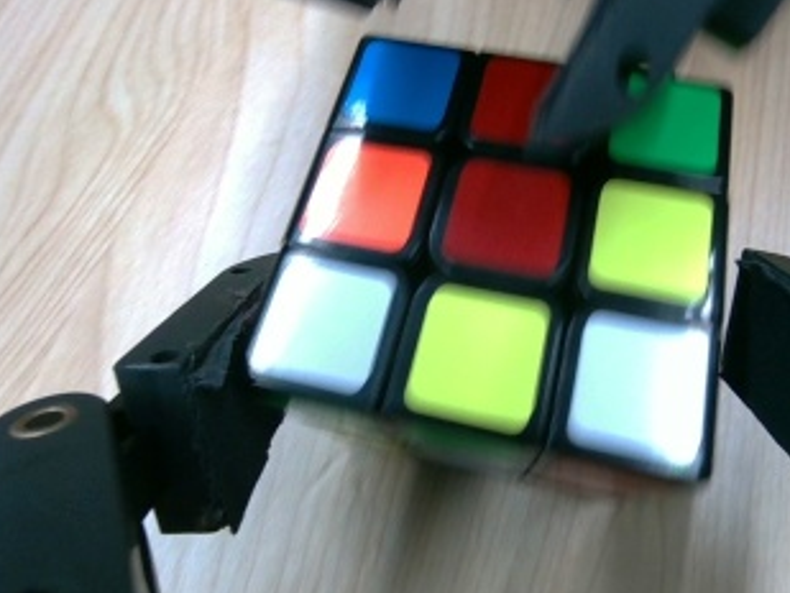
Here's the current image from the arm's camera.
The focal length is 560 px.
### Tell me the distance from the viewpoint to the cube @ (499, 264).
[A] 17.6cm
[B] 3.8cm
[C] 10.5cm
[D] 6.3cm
D

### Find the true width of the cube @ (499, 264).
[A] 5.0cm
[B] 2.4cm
A

